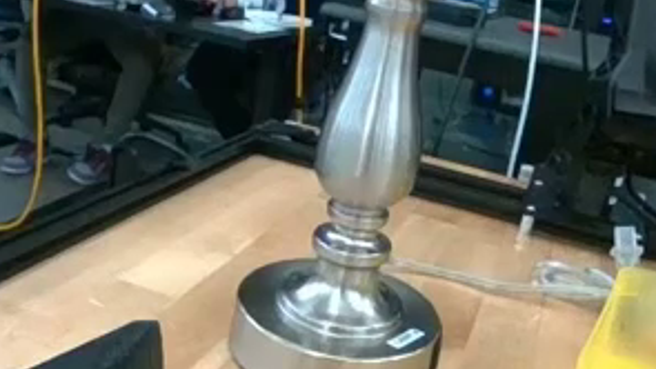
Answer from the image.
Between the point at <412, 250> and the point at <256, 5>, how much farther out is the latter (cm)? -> 184.1
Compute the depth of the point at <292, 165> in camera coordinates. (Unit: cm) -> 84.5
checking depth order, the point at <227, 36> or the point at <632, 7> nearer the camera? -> point at <632, 7>
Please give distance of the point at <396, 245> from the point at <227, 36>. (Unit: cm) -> 155.2
